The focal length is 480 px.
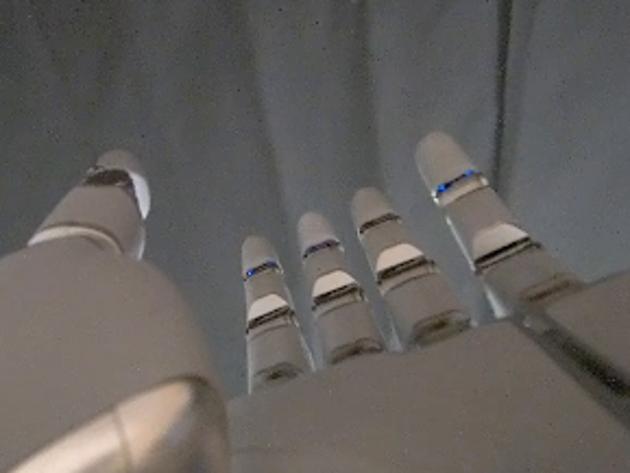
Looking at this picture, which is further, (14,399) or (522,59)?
(522,59)

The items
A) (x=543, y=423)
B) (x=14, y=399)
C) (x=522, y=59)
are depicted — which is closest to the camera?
(x=14, y=399)

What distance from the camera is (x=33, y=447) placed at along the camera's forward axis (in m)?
0.040

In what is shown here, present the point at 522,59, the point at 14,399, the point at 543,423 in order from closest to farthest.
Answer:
the point at 14,399, the point at 543,423, the point at 522,59

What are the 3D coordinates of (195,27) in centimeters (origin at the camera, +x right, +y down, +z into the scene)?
(-9.4, -14.7, 36.0)

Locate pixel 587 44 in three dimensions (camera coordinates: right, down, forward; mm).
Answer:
(159, -107, 334)

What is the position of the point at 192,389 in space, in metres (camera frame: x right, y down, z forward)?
(-0.013, 0.014, 0.048)

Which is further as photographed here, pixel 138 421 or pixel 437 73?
pixel 437 73

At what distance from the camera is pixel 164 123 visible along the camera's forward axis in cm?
39.5

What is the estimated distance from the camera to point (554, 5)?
0.326 m

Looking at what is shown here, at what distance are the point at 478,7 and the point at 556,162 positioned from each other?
0.113m

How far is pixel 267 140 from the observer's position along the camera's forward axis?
396 mm

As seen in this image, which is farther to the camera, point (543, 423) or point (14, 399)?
point (543, 423)

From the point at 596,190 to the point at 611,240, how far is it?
0.040 meters

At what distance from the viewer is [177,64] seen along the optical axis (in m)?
0.374

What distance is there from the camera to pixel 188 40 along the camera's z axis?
366mm

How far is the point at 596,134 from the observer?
0.359 metres

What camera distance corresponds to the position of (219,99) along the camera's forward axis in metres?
0.385

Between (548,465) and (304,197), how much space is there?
0.358 metres

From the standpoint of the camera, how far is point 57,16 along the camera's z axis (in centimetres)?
35.5

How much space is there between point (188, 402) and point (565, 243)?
1.317 feet

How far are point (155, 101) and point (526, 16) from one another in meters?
0.265

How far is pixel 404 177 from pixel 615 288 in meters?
0.316
